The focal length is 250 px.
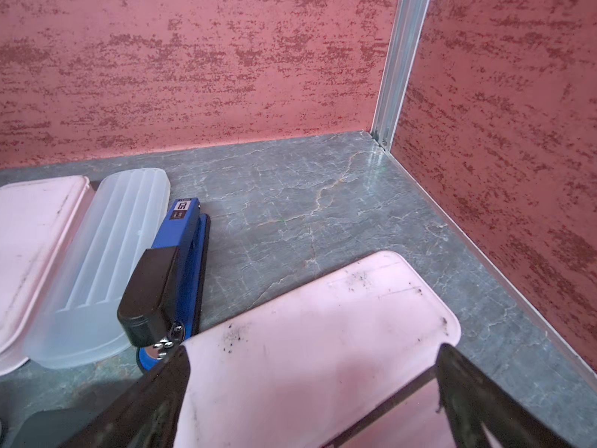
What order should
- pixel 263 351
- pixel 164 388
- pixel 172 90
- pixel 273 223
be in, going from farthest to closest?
pixel 172 90 > pixel 273 223 > pixel 263 351 > pixel 164 388

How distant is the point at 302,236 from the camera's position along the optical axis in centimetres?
28.3

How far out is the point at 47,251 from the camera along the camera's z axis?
22.8cm

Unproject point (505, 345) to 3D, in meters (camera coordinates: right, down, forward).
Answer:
(0.171, 0.093, 0.202)

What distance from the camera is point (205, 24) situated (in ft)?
1.088

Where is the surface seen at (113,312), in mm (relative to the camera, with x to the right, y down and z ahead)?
(-145, 65, 205)

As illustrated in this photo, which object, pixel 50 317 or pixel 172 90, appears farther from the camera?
pixel 172 90

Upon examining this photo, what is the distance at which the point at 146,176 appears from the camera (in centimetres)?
32.1

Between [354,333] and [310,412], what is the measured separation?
0.179 ft

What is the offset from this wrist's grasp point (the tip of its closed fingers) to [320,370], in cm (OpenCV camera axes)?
(1.1, 3.9, 6.8)

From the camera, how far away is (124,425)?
0.220 feet

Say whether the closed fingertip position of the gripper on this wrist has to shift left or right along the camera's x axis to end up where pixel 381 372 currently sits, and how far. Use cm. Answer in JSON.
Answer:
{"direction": "right", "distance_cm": 5.0}

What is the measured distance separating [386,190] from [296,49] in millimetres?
241

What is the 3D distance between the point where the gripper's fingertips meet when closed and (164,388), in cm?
4.9

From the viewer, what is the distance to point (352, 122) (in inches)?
18.82

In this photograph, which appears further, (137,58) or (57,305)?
(137,58)

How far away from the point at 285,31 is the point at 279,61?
3.7 centimetres

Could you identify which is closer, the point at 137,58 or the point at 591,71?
the point at 591,71

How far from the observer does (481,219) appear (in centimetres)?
32.5

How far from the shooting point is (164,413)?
0.086 metres

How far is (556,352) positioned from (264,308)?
238mm

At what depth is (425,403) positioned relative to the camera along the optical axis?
0.528ft

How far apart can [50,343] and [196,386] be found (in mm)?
121

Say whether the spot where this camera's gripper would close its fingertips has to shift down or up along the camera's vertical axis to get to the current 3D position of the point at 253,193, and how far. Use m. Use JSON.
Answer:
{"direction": "up", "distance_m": 0.087}

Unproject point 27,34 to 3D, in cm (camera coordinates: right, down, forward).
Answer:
(-31.7, -20.6, 30.1)

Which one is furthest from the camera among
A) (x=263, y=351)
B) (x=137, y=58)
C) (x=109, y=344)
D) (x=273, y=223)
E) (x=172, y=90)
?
(x=172, y=90)

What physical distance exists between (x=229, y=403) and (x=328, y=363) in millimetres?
64
